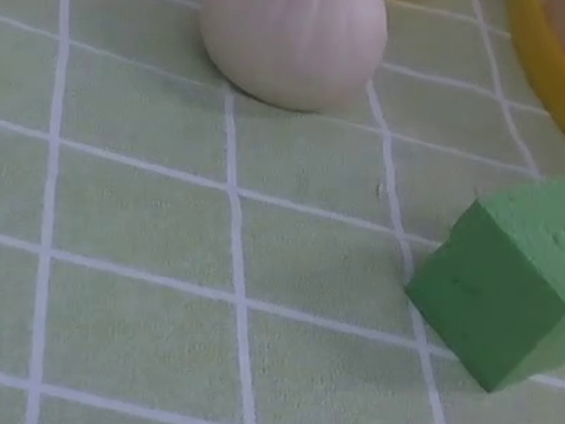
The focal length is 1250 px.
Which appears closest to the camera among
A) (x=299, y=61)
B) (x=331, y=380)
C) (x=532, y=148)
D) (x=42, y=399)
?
(x=42, y=399)

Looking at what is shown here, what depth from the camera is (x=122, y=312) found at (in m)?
0.272

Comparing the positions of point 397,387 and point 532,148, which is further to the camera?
point 532,148

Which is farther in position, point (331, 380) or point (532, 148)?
point (532, 148)

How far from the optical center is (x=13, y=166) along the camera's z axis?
0.291 metres

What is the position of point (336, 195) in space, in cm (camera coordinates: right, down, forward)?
(1.4, -0.4, 33.6)

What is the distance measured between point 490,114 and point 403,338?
11.4 cm

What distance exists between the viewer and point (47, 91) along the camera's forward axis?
1.036 feet

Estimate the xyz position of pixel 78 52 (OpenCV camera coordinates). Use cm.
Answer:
(-5.4, -4.3, 33.3)

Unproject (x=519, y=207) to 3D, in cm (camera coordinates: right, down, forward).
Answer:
(5.4, -0.1, 30.3)

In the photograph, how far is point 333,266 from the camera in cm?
31.5

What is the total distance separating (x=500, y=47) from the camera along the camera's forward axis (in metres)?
0.432

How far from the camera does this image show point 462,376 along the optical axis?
1.004 ft

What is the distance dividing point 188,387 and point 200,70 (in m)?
0.115

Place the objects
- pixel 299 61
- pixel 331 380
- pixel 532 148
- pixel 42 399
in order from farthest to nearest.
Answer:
pixel 532 148
pixel 299 61
pixel 331 380
pixel 42 399

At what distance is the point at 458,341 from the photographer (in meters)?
0.309

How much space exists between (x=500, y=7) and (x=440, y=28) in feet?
0.121

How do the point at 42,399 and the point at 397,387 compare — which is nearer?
the point at 42,399

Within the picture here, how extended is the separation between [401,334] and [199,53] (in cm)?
10.3

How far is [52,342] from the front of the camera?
0.257 metres

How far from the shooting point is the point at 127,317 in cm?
27.2

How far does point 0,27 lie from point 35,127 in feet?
0.125

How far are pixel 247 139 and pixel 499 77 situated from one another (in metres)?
0.113
